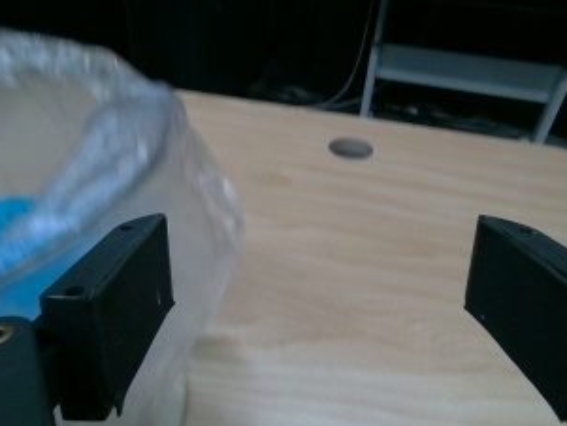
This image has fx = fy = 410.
Question: Can you tell if pixel (151, 327) is more than 20 cm away from the camera? Reply YES or NO.
Answer: NO

Question: What distance separates pixel (515, 108) from the camera, in cm?
Answer: approx. 182 cm

Question: depth of pixel (234, 409)
[cm]
Answer: approx. 22 cm

